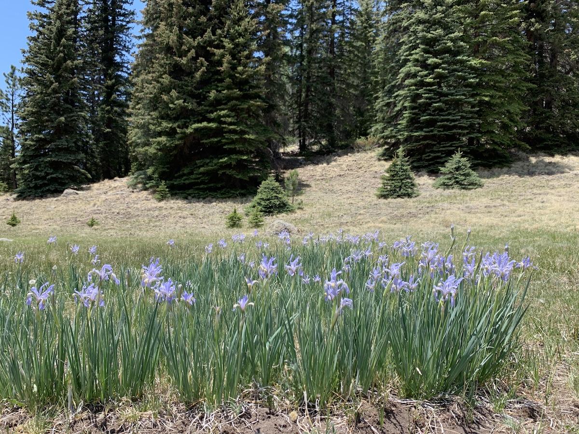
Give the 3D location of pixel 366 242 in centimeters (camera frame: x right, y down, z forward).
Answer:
(144, 48, 650)

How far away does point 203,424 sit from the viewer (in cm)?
172

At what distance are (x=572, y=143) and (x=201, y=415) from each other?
26.7 meters

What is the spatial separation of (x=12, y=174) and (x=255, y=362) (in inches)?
1317

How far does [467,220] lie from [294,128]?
54.2ft

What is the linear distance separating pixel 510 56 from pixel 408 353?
74.6ft

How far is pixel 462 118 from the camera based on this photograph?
19000 millimetres

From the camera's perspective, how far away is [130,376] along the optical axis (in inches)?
71.4

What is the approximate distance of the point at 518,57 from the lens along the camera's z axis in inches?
763

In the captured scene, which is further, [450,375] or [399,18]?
[399,18]

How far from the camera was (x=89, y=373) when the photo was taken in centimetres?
173

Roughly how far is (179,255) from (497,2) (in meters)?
22.2

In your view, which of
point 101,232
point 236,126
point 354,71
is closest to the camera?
point 101,232

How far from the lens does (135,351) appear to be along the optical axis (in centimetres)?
186

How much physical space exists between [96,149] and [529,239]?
2604 centimetres

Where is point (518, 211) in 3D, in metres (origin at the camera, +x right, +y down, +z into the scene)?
(8.40, -0.20, 12.70)

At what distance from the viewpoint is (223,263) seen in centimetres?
368

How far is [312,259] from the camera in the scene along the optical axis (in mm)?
3865

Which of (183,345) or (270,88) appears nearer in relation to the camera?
(183,345)

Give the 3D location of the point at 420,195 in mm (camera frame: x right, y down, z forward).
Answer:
(6097, -1003, 16172)

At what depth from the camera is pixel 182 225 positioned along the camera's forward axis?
13.9m

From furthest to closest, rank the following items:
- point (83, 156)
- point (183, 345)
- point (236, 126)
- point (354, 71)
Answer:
point (354, 71)
point (83, 156)
point (236, 126)
point (183, 345)

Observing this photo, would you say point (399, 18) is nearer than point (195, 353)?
No
